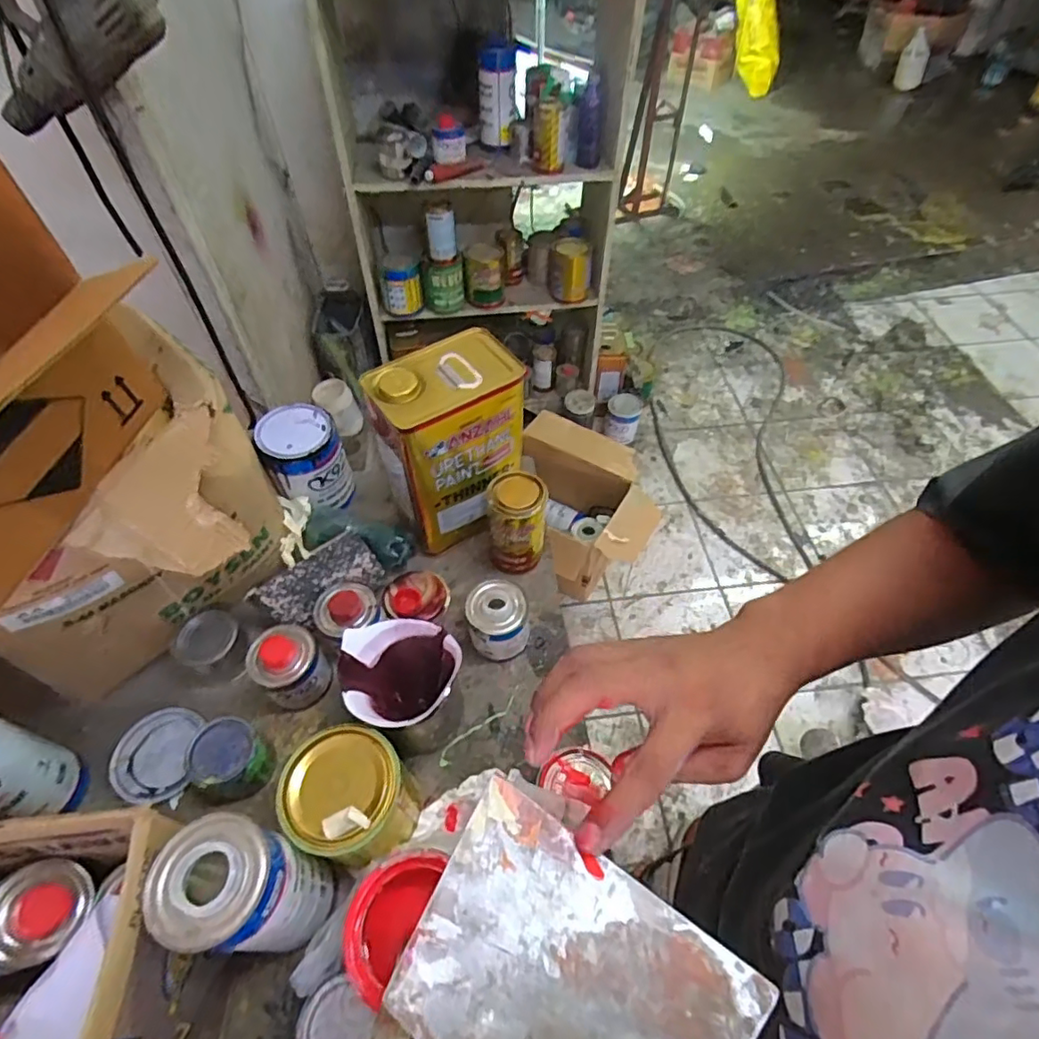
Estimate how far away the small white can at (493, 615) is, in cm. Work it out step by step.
Edge pixels: (496, 579), (496, 662)
Actual size ~ 9.9 cm
Size in pixels = 662 - 579 = 83 px
Focal length ~ 580 px
Depth = focal length * actual size / size in pixels = 580 * 9.9 / 83 = 69.2 cm
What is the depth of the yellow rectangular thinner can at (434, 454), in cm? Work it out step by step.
Edge pixels: (399, 357), (472, 534)
Actual size ~ 24.2 cm
Size in pixels = sqrt((472 - 399)**2 + (534 - 357)**2) = 191 px
Depth = focal length * actual size / size in pixels = 580 * 24.2 / 191 = 73.5 cm
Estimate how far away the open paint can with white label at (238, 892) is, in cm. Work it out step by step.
Edge pixels: (144, 883), (334, 883)
Actual size ~ 15.3 cm
Size in pixels = 334 - 144 = 190 px
Depth = focal length * actual size / size in pixels = 580 * 15.3 / 190 = 46.7 cm
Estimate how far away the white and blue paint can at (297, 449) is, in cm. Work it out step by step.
Edge pixels: (296, 403), (337, 509)
Actual size ~ 15.9 cm
Size in pixels = sqrt((337 - 296)**2 + (509 - 403)**2) = 114 px
Depth = focal length * actual size / size in pixels = 580 * 15.9 / 114 = 80.9 cm
